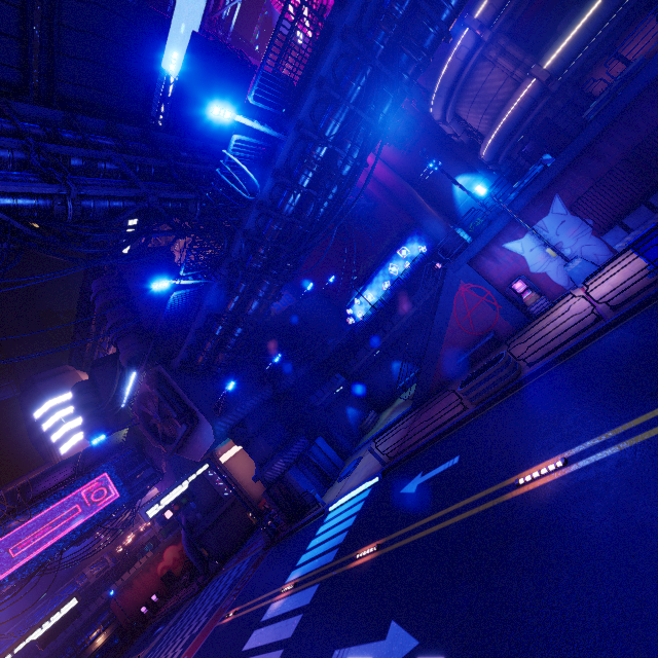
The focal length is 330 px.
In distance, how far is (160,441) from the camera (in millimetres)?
21562

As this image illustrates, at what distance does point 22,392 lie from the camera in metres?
56.0

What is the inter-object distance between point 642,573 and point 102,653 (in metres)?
60.4

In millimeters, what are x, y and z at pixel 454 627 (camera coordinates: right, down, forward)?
(2168, 5142, 5664)

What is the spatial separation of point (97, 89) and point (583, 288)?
21294 millimetres

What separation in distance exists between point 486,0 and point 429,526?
24.9m

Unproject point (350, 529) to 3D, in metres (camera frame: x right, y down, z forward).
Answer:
(0.85, 8.08, 13.23)

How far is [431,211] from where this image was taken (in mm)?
28734

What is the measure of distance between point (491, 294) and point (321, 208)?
9571 millimetres

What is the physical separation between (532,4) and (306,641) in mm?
29427

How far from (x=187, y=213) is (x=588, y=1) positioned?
849 inches

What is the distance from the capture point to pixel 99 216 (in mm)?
11500

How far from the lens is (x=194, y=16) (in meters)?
33.2

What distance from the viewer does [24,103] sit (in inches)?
444

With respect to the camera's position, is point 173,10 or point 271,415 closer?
point 271,415

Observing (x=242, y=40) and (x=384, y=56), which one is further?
(x=242, y=40)

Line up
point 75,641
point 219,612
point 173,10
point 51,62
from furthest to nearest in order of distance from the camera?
point 75,641, point 173,10, point 219,612, point 51,62

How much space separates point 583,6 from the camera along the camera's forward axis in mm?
16453

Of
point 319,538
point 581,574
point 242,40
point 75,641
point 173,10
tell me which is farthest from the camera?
point 242,40

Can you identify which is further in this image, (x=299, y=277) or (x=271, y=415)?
(x=299, y=277)

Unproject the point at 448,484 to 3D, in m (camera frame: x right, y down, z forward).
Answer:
(3.59, 4.66, 9.85)

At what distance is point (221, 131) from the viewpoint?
18.5m

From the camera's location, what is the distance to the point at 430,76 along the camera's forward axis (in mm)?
21516
